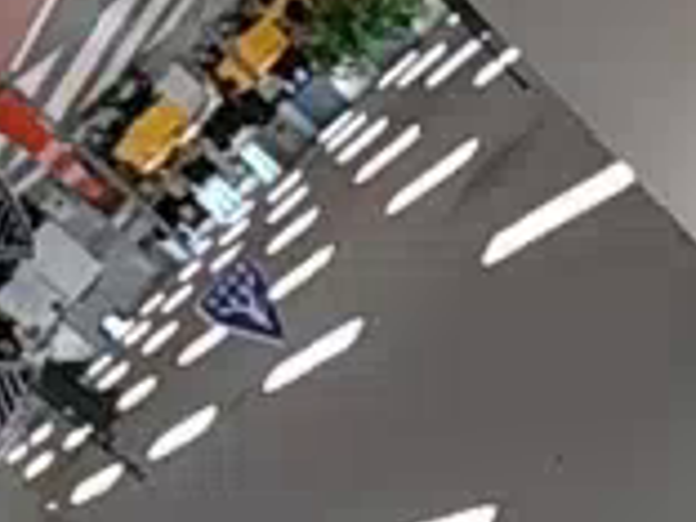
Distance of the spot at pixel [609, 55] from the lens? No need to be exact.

2.6 m.

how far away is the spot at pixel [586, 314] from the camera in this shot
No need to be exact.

4.3 m.

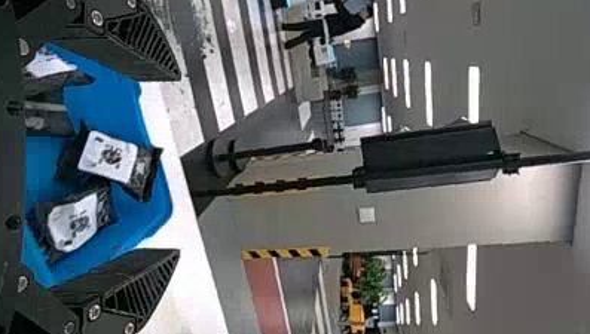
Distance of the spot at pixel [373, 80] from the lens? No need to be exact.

12.3 m.

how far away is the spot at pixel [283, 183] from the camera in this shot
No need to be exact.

1.9 m.

